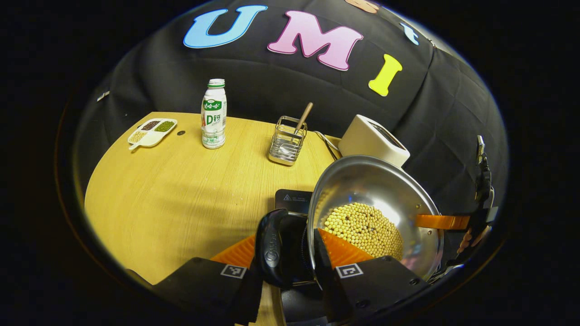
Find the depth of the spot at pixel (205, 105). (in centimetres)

25.8 cm

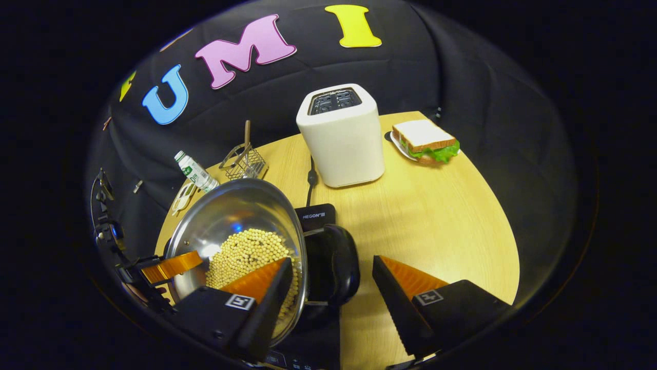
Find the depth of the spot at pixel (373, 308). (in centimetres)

16.4 cm

